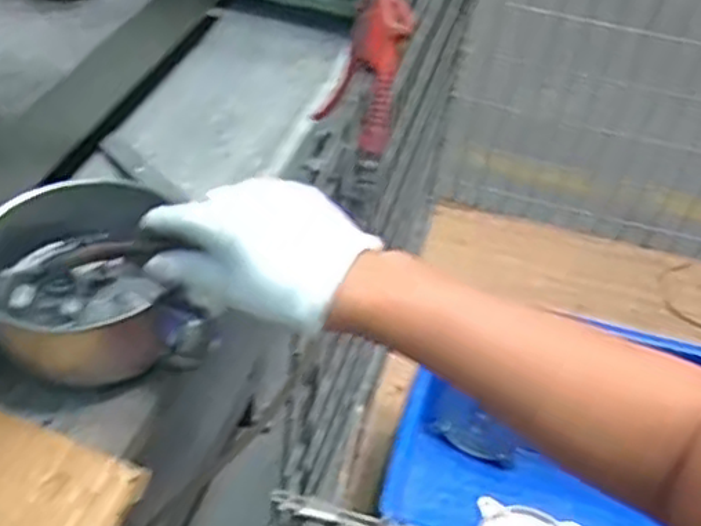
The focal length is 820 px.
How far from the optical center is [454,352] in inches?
17.33

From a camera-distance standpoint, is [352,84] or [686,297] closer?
[352,84]

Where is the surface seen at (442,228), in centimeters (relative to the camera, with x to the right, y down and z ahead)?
(17.2, -6.5, 157.0)

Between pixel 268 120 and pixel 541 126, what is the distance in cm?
88.8

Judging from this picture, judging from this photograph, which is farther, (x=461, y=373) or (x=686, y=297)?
(x=686, y=297)

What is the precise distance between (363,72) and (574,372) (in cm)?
34.2

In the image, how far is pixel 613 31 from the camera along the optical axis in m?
1.397

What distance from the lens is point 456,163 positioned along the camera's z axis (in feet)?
5.818

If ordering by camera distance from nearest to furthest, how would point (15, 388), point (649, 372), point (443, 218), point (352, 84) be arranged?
point (649, 372) → point (15, 388) → point (352, 84) → point (443, 218)

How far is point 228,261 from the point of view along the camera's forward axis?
0.451 metres

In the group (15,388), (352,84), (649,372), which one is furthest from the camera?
(352,84)

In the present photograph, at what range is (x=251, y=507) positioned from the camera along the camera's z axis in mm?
1283

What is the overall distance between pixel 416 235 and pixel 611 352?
4.194 ft

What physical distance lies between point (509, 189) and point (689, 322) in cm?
41.7

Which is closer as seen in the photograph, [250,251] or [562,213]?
[250,251]

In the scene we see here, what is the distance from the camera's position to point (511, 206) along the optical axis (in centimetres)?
172.9

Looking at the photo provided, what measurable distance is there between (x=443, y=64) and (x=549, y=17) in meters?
0.203

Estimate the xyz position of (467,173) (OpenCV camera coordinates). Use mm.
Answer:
(237, -183, 1706)

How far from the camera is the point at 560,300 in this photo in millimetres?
1610

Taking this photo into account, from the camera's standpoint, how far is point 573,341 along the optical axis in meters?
0.434

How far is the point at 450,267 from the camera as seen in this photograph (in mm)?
1540

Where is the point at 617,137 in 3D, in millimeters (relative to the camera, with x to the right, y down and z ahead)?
(498, -235, 1585)

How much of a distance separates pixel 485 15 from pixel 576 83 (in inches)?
8.15
